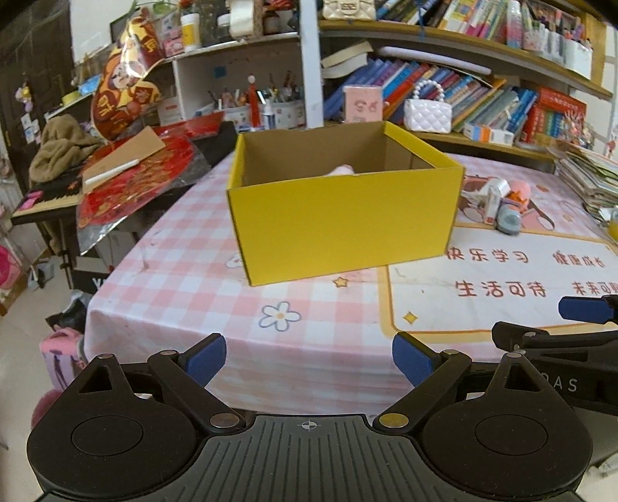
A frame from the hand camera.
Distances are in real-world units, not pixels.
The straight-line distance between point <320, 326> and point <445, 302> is 5.2 inches.
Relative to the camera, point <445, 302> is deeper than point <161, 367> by 7.6 inches.
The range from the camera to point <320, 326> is 10.3 inches.
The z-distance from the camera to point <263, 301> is 11.4 inches.
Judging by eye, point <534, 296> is 10.5 inches from the camera.
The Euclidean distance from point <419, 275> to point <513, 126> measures 27.4 inches.
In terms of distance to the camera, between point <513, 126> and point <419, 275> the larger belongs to point <513, 126>.
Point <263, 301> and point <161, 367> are 8.2 inches apart.
